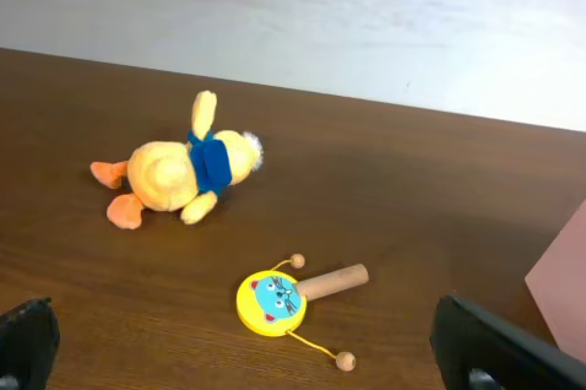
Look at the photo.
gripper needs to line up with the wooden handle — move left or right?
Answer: right
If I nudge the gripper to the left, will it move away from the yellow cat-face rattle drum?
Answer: yes
